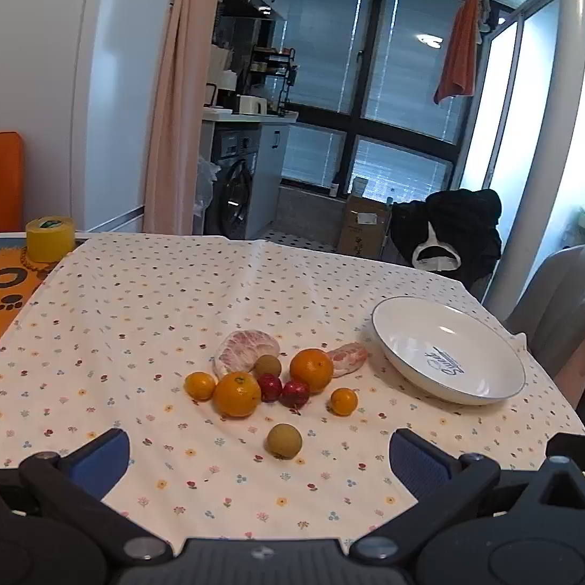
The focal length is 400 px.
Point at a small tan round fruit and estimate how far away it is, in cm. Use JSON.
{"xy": [284, 442], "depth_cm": 29.9}
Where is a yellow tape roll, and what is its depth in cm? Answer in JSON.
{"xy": [50, 238], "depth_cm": 51.2}
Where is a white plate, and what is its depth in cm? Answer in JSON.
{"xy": [455, 358], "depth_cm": 46.8}
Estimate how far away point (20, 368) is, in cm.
32.9
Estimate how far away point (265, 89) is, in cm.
253.3
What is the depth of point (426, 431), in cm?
35.5
